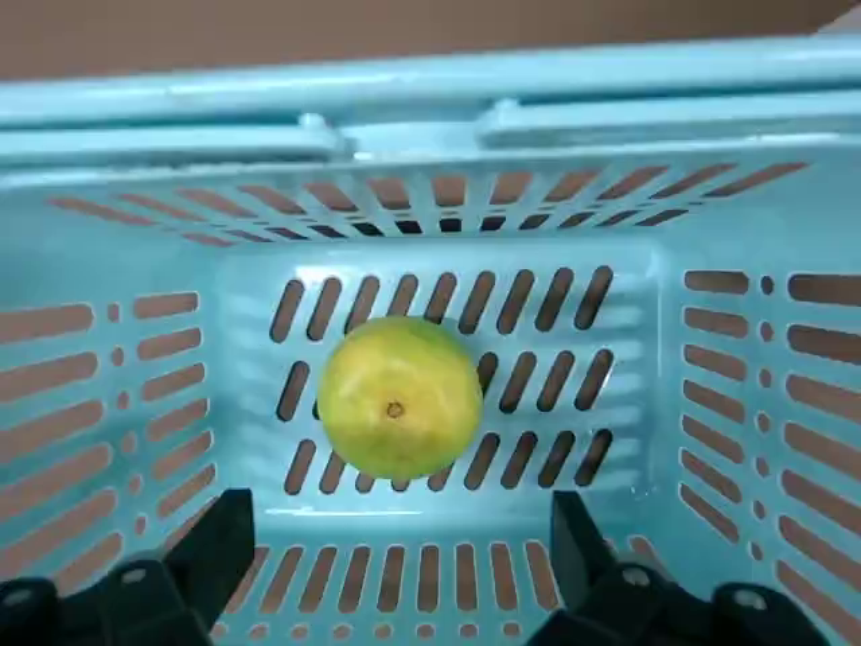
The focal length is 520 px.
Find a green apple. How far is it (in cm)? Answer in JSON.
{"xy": [398, 397], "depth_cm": 24.0}
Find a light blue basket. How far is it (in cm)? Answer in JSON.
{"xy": [462, 194], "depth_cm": 17.3}
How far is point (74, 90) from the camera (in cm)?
11.5
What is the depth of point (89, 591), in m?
0.096
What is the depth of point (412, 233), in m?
0.263
